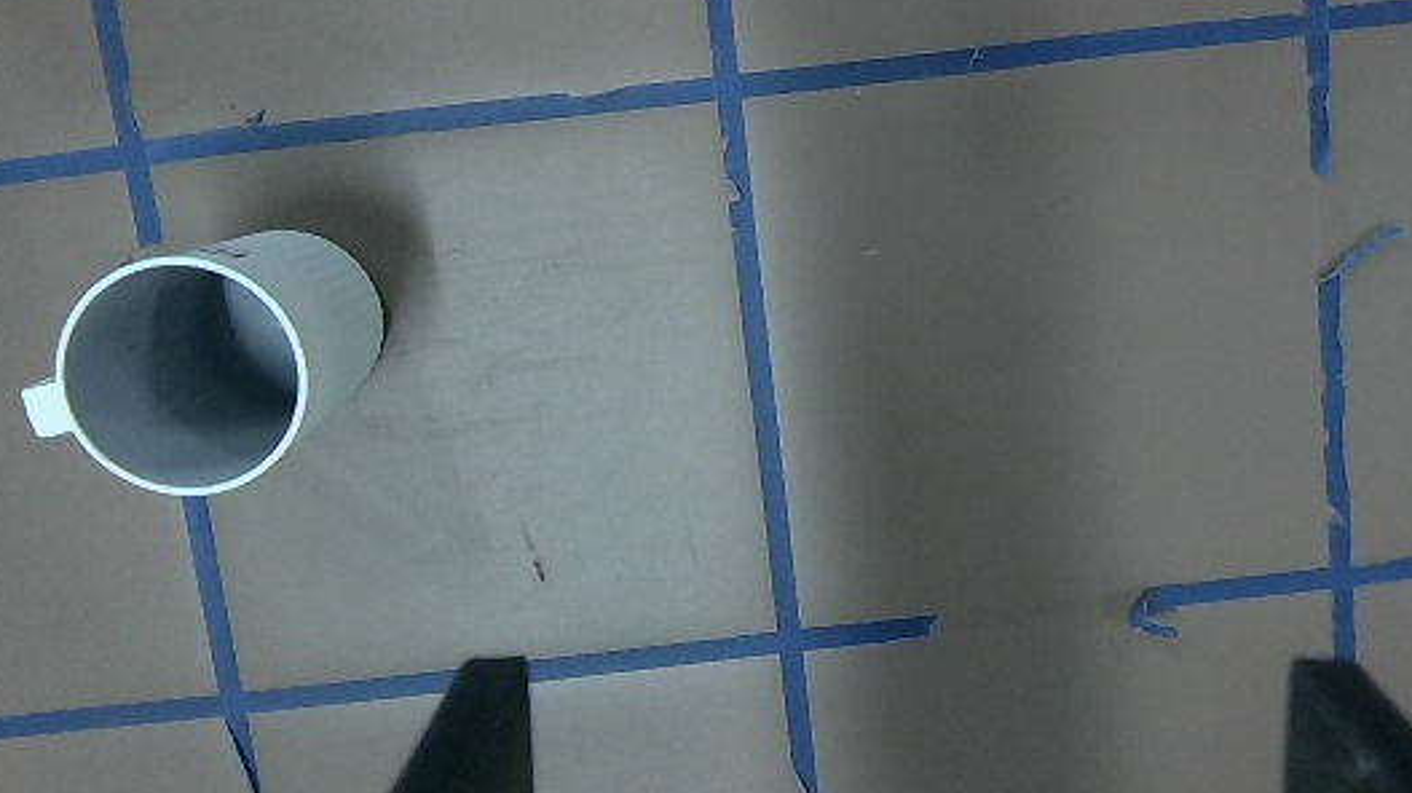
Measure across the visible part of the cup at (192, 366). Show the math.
Actual span ≈ 11.2 cm
Edge pixels: (94, 456), (330, 242)
Span in the image = √((330 - 94)² + (456 - 242)²) = 319 px
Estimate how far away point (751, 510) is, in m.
0.528
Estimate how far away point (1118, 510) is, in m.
0.532
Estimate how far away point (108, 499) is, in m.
0.521
